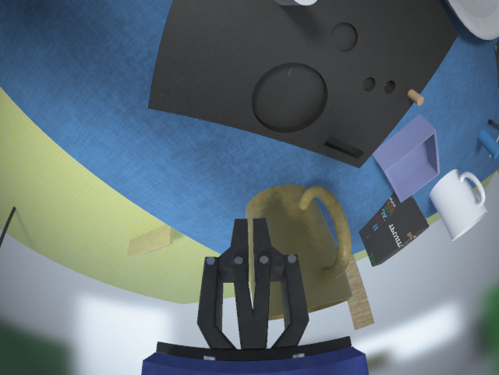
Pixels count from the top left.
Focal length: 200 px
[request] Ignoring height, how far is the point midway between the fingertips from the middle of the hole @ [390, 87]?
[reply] 13.9 centimetres.
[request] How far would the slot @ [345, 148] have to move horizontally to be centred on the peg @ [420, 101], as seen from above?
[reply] 7.8 centimetres.
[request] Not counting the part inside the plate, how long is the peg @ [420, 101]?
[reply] 1.2 centimetres.
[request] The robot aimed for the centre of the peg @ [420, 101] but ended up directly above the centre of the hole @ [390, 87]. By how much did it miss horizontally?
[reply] 2.7 centimetres.
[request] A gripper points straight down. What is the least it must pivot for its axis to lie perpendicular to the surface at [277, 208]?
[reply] 86°.
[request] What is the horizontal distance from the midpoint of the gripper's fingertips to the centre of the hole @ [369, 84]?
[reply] 12.2 centimetres.
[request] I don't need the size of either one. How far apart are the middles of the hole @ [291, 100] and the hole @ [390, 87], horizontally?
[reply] 8.1 centimetres.
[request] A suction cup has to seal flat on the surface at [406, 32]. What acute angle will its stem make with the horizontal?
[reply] 90°.
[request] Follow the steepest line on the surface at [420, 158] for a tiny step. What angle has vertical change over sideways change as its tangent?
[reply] 0°.
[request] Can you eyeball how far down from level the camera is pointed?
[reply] 40°.
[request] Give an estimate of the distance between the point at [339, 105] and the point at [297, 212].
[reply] 9.7 centimetres.
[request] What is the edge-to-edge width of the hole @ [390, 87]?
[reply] 1.2 centimetres.
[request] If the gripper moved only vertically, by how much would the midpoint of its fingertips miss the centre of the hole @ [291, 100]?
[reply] 7.3 centimetres.
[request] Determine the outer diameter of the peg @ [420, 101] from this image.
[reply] 0.8 centimetres.
